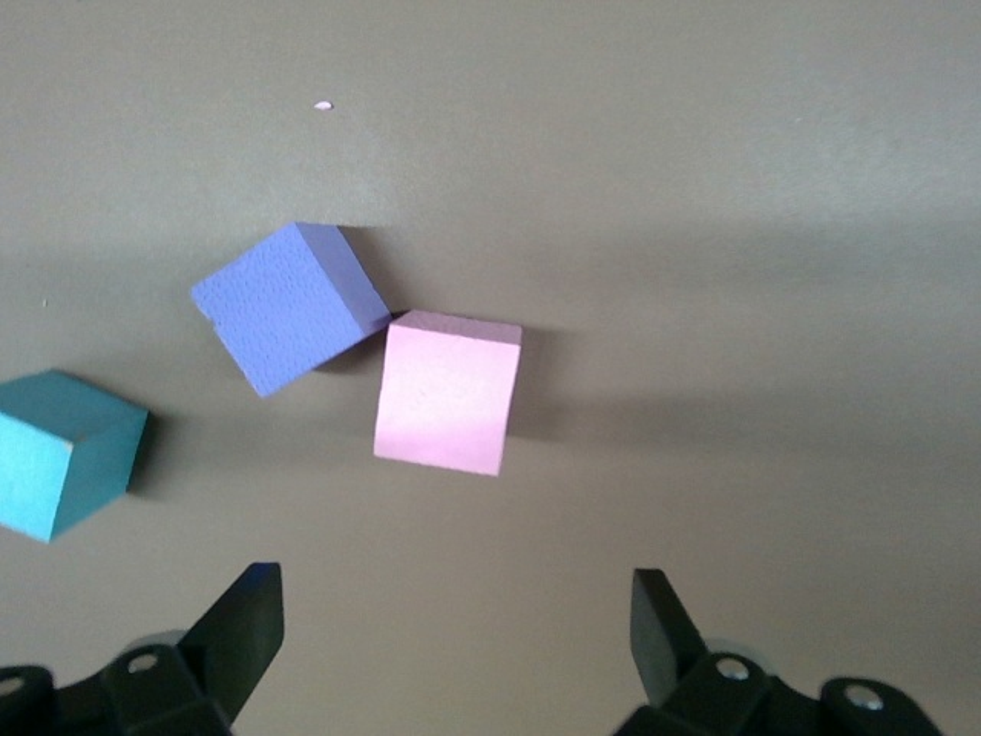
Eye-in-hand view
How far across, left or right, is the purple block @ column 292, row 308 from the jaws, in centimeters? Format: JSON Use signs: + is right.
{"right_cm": -8}
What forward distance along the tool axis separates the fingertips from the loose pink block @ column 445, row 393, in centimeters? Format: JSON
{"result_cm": 11}
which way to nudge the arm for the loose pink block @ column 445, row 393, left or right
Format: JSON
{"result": "left"}
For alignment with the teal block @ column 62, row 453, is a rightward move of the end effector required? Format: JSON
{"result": false}
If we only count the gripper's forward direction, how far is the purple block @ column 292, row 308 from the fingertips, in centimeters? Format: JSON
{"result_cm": 11}
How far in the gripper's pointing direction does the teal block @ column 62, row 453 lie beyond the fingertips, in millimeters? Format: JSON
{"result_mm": 128}
